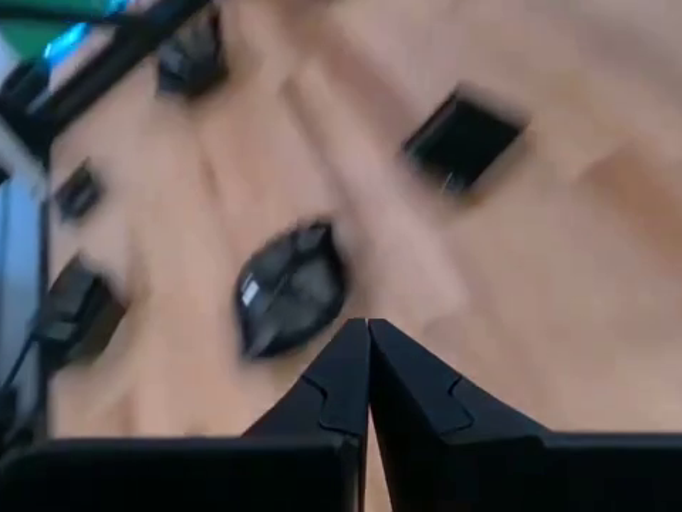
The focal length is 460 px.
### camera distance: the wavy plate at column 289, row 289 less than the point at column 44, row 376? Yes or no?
yes

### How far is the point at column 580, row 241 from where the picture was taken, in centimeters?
25.7 cm

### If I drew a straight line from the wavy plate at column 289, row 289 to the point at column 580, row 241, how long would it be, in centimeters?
17.4 cm

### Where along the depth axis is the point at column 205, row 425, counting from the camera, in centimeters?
32.2 cm

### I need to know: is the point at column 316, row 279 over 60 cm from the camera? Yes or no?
no

